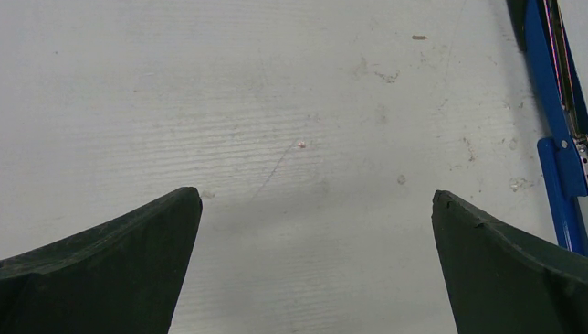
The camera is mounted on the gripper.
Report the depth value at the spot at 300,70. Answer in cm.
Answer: 28.0 cm
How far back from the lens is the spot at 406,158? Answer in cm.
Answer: 28.7 cm
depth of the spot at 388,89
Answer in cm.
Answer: 28.8 cm
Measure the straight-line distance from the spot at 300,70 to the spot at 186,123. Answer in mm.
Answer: 87 mm
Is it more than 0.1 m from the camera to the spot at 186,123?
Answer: Yes
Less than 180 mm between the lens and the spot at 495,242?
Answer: Yes
